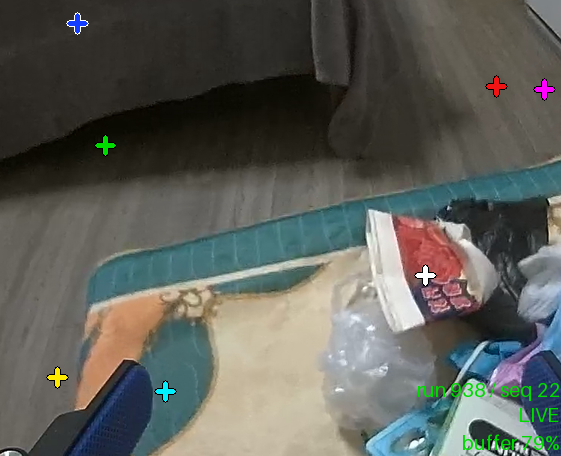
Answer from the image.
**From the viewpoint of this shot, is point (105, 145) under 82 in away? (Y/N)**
Y

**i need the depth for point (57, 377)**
24.2 in

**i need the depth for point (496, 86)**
35.5 in

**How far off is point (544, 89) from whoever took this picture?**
34.3 in

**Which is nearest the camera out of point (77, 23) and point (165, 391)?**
point (165, 391)

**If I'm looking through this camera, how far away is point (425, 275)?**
11.0 in

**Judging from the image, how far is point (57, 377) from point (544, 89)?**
43.2 in

